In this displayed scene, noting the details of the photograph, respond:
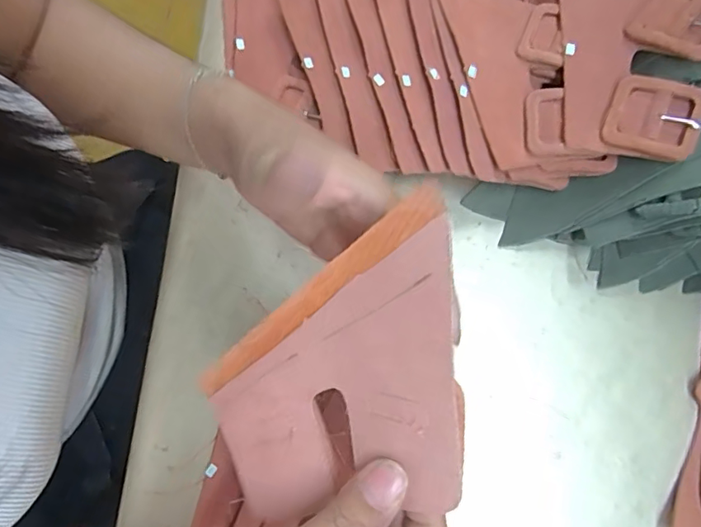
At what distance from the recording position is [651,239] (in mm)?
334

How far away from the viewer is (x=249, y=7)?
390 millimetres

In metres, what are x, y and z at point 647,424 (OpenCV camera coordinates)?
(0.194, 0.106, 0.333)

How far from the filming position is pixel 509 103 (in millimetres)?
345

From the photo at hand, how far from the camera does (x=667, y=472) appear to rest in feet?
1.064

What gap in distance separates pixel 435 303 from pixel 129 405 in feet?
1.098

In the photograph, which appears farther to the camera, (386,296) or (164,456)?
(164,456)

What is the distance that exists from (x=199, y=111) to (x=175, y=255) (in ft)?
0.425

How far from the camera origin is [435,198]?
0.192m

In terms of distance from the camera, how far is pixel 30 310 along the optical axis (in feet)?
0.773

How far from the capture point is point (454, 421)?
6.96 inches

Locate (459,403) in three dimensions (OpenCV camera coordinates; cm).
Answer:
(3.8, 4.9, 17.7)

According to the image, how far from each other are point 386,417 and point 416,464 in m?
0.020

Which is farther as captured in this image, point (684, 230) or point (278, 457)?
point (684, 230)

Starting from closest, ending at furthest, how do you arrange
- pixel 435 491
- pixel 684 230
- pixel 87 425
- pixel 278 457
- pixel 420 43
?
pixel 435 491
pixel 278 457
pixel 684 230
pixel 420 43
pixel 87 425

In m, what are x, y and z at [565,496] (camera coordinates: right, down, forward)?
(0.138, 0.150, 0.326)

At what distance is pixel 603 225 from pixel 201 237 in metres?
0.271

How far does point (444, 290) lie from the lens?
181mm

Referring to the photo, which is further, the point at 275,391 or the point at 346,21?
the point at 346,21

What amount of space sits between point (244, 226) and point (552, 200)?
0.702 ft

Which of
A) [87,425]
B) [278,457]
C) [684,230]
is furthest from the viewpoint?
[87,425]

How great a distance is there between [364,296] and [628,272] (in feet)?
0.744

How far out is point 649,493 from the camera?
0.321 metres
